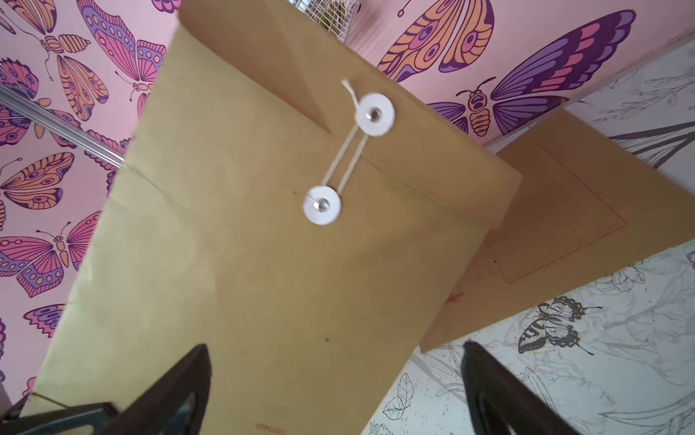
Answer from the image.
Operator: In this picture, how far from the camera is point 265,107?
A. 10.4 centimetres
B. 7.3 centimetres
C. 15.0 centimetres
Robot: C
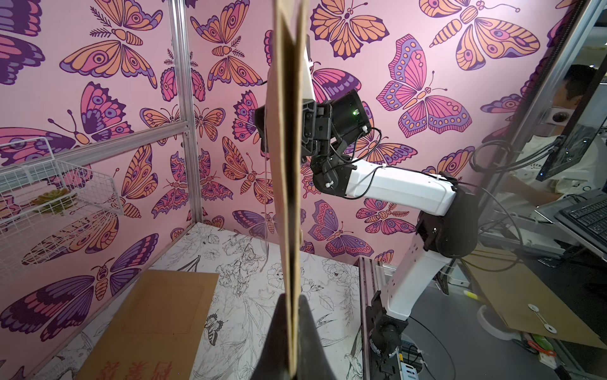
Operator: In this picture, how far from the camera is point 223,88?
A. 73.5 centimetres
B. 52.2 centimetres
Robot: A
